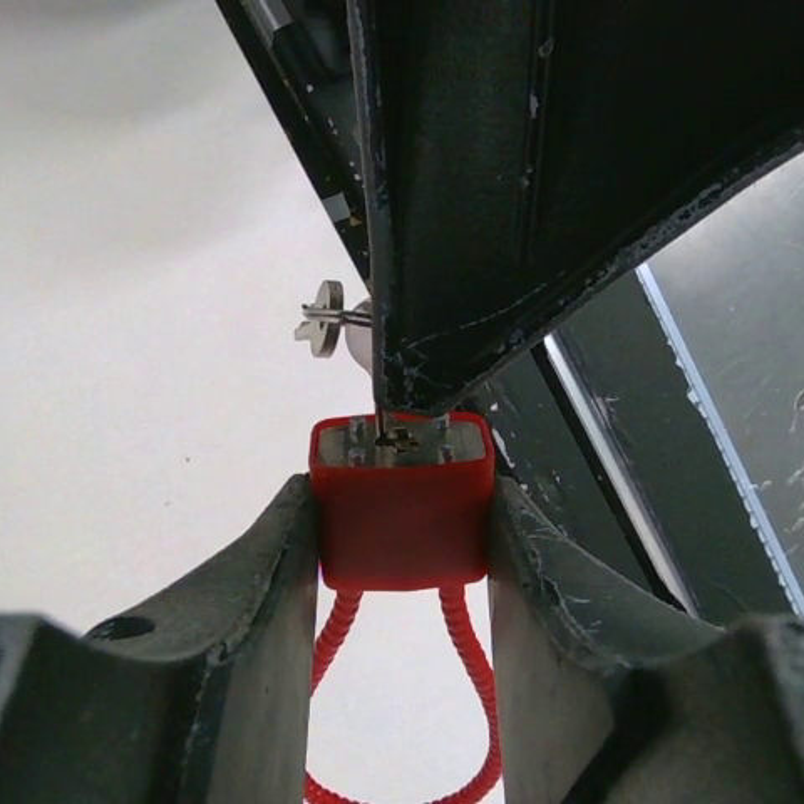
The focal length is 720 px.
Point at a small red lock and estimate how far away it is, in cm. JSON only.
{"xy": [402, 481], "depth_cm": 12.7}
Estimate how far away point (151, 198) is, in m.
0.33
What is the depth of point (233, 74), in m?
0.34
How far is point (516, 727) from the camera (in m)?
0.10
